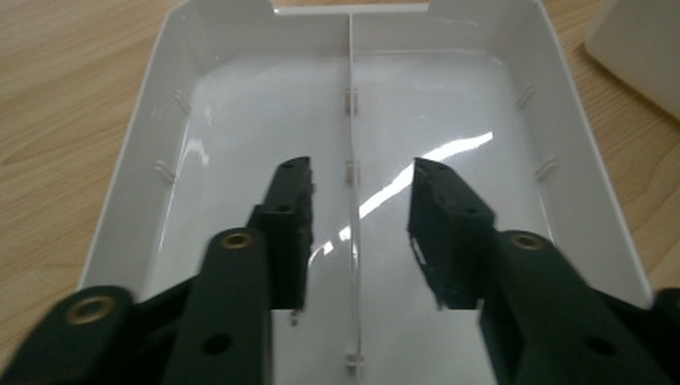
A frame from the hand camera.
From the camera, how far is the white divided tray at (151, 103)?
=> ~146 millimetres
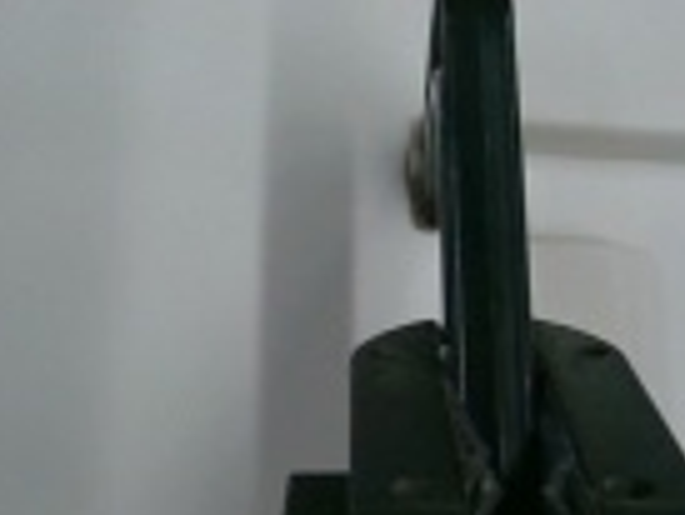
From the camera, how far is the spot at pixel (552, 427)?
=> ~90 millimetres
